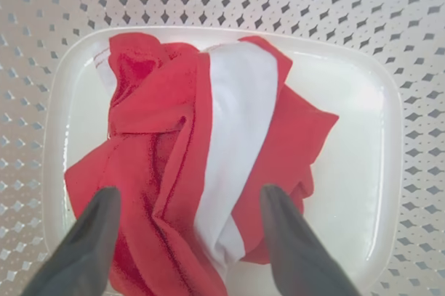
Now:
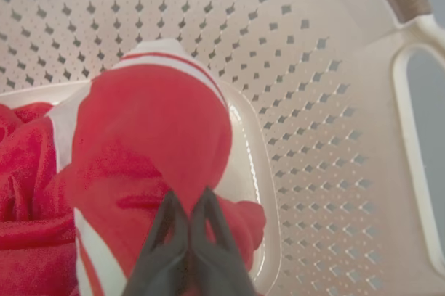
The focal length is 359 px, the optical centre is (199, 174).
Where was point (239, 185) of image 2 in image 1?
[362, 171]
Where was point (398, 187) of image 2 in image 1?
out of view
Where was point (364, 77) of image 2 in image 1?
out of view
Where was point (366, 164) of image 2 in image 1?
out of view
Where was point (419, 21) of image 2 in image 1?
out of view
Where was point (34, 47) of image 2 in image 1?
out of view
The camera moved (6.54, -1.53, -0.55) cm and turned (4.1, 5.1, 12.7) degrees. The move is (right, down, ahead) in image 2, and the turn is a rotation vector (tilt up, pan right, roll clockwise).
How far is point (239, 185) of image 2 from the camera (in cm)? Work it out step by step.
Same point in image 1: (362, 171)
Lens distortion: small
With the camera's turn undone = (362, 171) rotated by (-4.1, -5.1, -12.7) degrees = (323, 165)
Disparity in x = 323 − 239 = 84 px
Pixels from centre = 323 − 199 = 124 px
Depth = (focal length × move right − pixels from centre × move ahead) / disparity = (359 × 6.54 − 124 × (-0.55)) / 84 = (2347.86 − (-68.2)) / 84 = 2416.06 / 84 = 28.8 cm
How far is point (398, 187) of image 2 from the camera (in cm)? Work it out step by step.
Same point in image 1: out of view, so can't triangulate
Depth ≈ 17.4 cm
